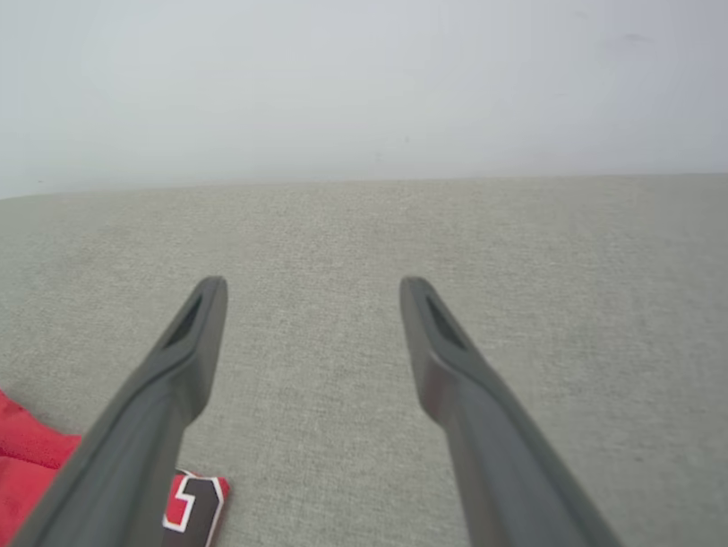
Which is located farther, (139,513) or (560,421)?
(560,421)

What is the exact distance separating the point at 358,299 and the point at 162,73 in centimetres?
47.7

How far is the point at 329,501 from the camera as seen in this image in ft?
0.71

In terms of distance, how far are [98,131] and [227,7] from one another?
0.32 metres

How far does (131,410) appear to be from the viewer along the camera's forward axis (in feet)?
0.22

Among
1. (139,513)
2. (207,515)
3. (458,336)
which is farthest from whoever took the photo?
(207,515)

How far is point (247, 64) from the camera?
54.4cm

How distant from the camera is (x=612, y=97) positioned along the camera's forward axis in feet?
1.67

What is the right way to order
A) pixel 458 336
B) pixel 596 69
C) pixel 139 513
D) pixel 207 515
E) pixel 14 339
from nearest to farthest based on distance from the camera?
pixel 139 513 < pixel 458 336 < pixel 207 515 < pixel 14 339 < pixel 596 69

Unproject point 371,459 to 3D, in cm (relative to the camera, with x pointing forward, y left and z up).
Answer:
(22.9, -0.3, -9.5)

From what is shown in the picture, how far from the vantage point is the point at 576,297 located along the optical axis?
0.30 meters

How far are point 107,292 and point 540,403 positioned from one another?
331 mm

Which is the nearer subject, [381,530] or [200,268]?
[381,530]

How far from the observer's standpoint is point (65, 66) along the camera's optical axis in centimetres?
58.4

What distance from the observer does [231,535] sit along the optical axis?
209 millimetres

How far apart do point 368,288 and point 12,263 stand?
0.37 meters

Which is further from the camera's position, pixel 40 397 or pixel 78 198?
pixel 78 198

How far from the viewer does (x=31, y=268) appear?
0.40 metres

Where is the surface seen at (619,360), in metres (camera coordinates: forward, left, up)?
(0.260, -0.140, -0.048)

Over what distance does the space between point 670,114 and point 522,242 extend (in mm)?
313

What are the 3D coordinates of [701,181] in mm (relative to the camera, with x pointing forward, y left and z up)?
(396, -282, 77)

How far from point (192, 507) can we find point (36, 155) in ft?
2.57

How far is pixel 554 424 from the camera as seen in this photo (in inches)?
9.28
